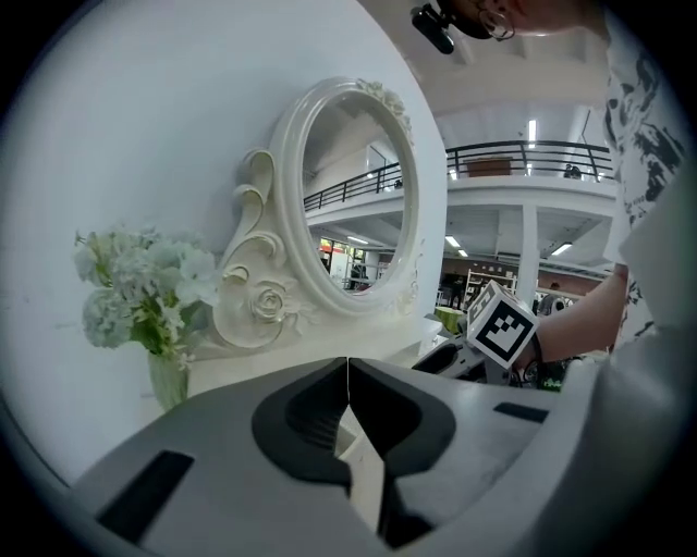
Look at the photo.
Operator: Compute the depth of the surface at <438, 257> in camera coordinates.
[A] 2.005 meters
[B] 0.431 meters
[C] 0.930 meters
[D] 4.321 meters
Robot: [C] 0.930 meters
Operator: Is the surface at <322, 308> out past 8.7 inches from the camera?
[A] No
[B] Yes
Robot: [B] Yes
